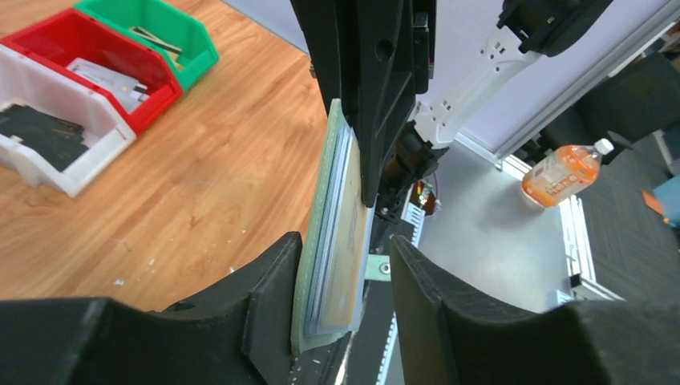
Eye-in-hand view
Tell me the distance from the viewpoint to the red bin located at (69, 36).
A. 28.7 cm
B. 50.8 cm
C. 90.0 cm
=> B.
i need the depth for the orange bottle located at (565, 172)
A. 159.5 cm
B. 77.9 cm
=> B.
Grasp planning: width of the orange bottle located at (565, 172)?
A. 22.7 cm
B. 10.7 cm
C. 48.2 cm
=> B.
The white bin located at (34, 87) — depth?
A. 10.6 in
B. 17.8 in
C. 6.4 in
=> B.
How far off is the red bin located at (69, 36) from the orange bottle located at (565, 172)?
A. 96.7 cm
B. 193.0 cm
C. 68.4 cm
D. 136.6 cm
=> A.
